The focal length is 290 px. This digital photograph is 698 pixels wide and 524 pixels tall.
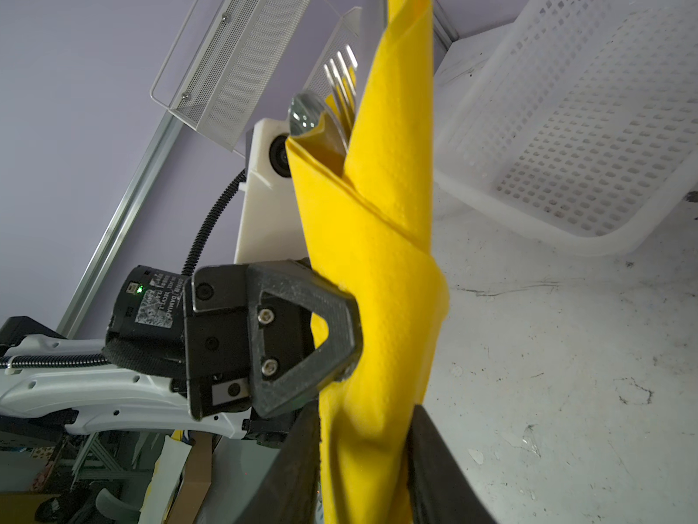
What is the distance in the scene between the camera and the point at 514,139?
404mm

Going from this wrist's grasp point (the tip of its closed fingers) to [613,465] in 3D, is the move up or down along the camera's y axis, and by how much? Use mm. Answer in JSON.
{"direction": "down", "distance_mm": 107}

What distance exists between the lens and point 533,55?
0.367 metres

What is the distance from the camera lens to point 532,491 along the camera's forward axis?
0.269m

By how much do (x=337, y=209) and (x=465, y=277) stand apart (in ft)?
1.182

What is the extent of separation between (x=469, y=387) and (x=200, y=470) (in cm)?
70.5

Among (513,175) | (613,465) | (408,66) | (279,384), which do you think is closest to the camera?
(408,66)

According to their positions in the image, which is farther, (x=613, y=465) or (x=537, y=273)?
(x=537, y=273)

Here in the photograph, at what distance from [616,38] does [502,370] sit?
41.8 centimetres

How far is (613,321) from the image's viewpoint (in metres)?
0.266

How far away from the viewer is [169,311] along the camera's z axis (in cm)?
19.9

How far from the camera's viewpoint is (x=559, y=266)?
31.8 centimetres

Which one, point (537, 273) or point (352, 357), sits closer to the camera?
point (352, 357)

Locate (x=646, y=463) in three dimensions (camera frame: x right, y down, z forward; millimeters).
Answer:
(230, 145, 222)

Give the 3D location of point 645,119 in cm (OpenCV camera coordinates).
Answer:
(31.4, -14.1, 29.6)

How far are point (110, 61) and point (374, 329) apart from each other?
62.8 centimetres

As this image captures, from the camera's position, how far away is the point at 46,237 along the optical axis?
1.699 ft

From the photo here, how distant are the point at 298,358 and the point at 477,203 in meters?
0.251

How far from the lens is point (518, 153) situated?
40.2cm

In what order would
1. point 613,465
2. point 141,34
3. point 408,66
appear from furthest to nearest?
point 141,34, point 613,465, point 408,66

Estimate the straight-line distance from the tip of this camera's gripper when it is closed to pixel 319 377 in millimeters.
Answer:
18

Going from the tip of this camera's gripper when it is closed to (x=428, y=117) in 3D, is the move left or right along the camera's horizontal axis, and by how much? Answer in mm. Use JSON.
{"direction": "right", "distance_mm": 19}

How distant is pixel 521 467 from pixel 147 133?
69.3cm

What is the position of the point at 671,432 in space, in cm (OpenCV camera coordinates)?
(24.5, 12.1, 21.8)

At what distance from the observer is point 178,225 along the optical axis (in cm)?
58.9

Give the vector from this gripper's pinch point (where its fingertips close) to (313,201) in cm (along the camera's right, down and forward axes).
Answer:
(-1.4, -6.7, 0.3)

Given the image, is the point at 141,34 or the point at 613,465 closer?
the point at 613,465
